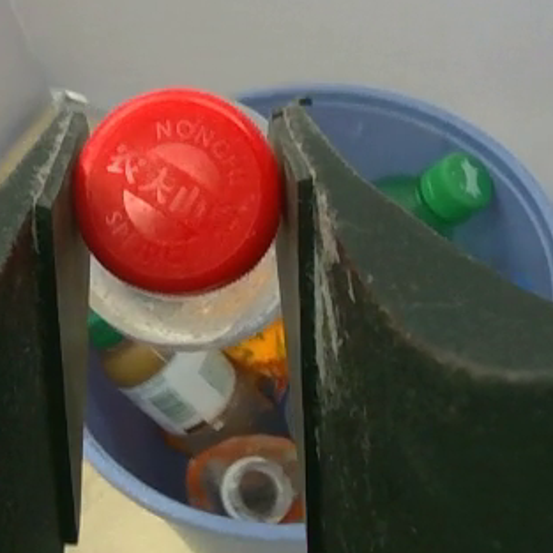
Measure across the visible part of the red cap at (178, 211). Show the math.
Physical span: about 3.2 cm
Opposite edges: (178, 89), (178, 292)
Span in pixels = 292 - 89 = 203 px
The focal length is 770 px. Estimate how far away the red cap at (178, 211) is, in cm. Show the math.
Depth = focal length * physical span / span in pixels = 770 * 3.2 / 203 = 12.1 cm
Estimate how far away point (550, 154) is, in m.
0.576
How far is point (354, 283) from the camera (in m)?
0.076
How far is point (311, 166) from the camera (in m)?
0.107
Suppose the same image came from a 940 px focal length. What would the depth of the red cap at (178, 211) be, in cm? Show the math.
Depth = focal length * physical span / span in pixels = 940 * 3.2 / 203 = 14.8 cm
